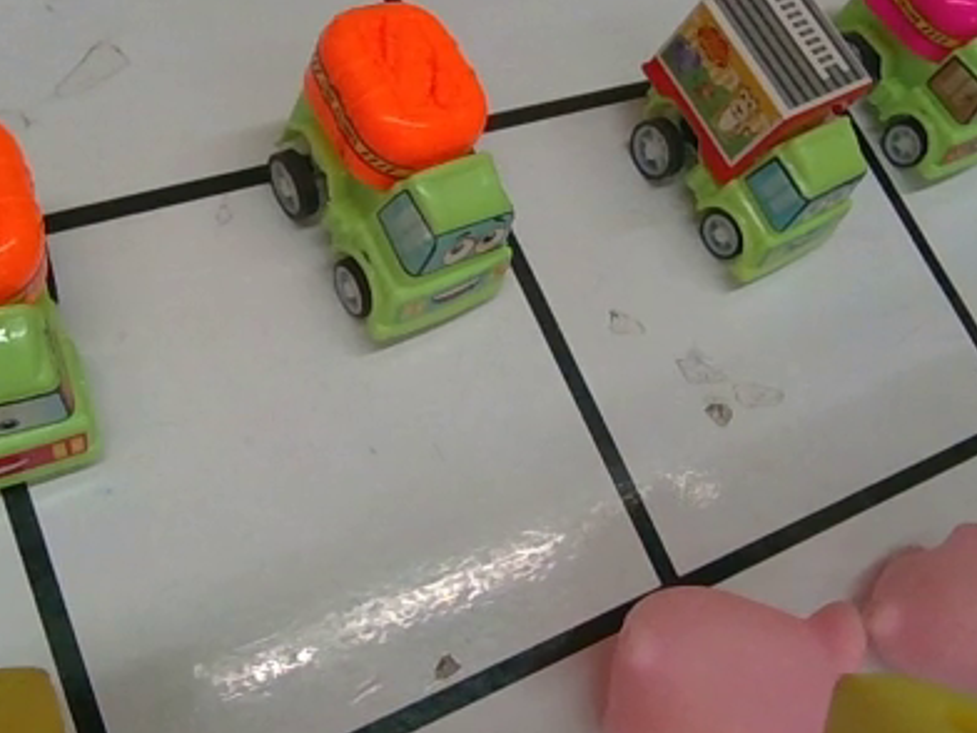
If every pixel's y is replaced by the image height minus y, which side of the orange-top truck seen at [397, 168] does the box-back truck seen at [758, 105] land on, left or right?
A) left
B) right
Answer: B
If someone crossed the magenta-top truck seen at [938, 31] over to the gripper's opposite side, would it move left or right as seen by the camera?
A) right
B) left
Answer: B
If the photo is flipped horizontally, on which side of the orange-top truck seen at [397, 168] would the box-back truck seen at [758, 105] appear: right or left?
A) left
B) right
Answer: A
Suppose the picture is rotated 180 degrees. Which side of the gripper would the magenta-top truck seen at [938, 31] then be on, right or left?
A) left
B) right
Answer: A
